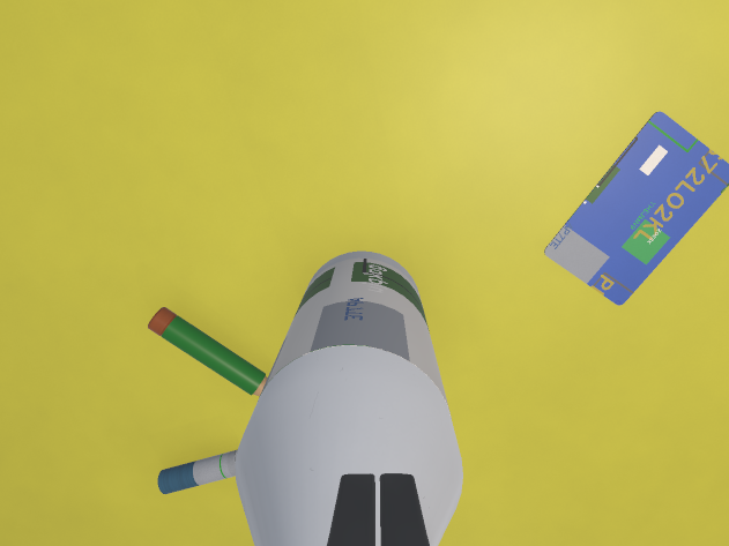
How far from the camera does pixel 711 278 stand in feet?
0.841

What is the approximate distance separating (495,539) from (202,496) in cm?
18.7

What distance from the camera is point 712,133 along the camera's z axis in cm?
23.5

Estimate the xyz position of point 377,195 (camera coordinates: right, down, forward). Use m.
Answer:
(0.006, -0.040, 0.248)

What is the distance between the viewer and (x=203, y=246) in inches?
10.15

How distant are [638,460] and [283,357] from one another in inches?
9.66

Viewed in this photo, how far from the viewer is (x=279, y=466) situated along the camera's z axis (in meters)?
0.114

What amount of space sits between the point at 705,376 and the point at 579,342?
75 mm

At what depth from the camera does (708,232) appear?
24.9 cm

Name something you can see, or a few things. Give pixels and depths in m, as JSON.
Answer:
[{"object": "marker", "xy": [208, 351], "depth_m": 0.261}, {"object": "card", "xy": [640, 209], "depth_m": 0.246}, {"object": "battery", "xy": [198, 472], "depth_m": 0.284}, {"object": "bottle", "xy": [349, 409], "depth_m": 0.120}]

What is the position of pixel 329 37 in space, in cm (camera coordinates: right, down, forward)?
(-1.6, -11.0, 22.7)

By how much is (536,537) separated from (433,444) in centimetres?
24.0

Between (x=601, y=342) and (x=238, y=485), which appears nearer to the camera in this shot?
(x=238, y=485)

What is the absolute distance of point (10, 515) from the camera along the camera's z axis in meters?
0.313

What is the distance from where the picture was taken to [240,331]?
0.891 feet

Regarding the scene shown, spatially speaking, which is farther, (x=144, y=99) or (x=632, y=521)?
(x=632, y=521)

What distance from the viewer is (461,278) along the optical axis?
10.22 inches

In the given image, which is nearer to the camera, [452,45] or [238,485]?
[238,485]
